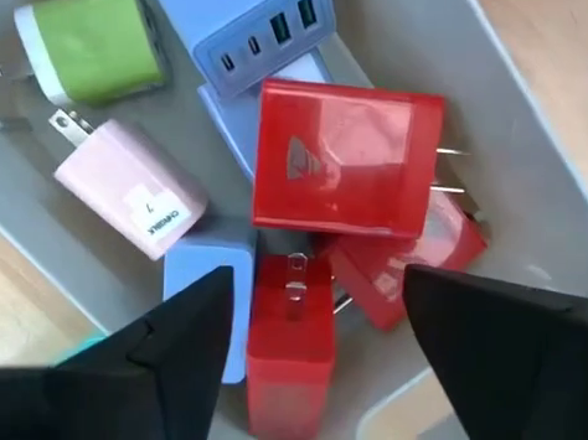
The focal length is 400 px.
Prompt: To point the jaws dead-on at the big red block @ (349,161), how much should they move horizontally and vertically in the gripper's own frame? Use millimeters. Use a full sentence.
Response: To center the big red block @ (349,161) on the tool axis, the gripper moves 8 mm to the right and 28 mm up.

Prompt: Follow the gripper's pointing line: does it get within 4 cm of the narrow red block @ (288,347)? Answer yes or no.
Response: Yes

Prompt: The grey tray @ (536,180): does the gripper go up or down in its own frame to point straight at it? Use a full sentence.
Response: In gripper coordinates, pointing straight at the grey tray @ (536,180) requires the gripper to move up.

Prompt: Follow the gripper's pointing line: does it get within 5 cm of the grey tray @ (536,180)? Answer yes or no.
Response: No

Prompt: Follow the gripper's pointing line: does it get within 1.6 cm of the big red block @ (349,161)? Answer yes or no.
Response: No

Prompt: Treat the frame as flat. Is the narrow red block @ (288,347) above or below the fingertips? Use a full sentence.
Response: In the frame, the narrow red block @ (288,347) is below the fingertips.

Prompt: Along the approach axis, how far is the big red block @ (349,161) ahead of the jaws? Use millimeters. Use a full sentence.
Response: Along where the gripper points, the separation between its tips and the big red block @ (349,161) is 24 mm.

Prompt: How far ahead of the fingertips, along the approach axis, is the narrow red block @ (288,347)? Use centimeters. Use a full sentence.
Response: Only counting the approach direction, the narrow red block @ (288,347) is forward of the fingertip plane by 0.7 cm.

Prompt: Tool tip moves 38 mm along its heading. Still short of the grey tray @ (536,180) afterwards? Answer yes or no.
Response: No

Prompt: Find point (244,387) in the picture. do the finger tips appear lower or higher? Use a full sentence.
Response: In the picture, the finger tips appear higher than point (244,387).

